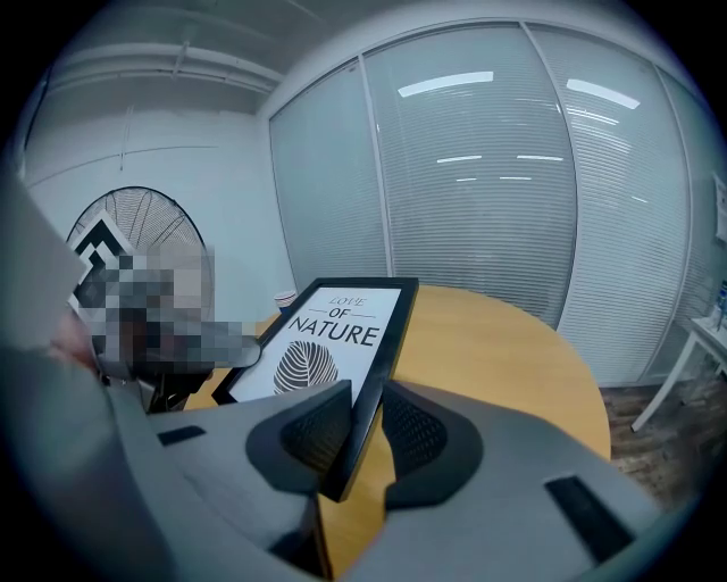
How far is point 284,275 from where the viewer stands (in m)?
1.684

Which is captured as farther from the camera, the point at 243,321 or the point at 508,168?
the point at 243,321

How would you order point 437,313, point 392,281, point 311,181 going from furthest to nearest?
point 311,181, point 437,313, point 392,281

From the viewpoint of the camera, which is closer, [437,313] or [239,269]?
[437,313]

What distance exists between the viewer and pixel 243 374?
14.3cm

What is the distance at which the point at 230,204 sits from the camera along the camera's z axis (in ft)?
3.991

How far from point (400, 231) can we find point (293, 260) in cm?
112.7

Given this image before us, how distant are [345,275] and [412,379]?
113.7 cm

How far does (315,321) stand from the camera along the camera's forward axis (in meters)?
0.168

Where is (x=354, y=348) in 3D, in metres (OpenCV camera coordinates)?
(-0.010, 0.045, 0.137)

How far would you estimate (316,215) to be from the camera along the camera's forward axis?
1303 millimetres

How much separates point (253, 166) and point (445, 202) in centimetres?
179.0

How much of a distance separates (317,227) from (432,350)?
1.306 metres

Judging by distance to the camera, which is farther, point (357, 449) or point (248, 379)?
point (248, 379)

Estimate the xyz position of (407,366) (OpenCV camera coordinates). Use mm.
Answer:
(85, 153, 339)

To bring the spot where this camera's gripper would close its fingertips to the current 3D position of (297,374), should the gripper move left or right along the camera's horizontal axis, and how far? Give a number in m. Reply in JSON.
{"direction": "left", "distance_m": 0.055}

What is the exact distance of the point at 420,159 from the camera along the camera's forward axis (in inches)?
31.78

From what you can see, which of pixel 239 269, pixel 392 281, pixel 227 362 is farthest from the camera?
pixel 239 269

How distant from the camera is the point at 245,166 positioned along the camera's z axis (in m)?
1.242

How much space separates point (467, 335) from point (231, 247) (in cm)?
180.4

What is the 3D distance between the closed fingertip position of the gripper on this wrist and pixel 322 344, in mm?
51

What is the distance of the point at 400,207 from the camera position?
0.976 meters

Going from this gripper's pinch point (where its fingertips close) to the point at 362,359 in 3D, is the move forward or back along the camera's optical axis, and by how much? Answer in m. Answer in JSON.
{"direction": "forward", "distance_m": 0.023}

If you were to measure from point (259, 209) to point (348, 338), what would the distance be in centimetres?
185.0

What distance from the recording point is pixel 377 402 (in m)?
0.109

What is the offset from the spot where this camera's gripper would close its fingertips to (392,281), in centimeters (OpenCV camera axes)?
(3.5, -6.6, 7.8)

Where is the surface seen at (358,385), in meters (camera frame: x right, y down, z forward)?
(-0.006, 0.067, 0.117)
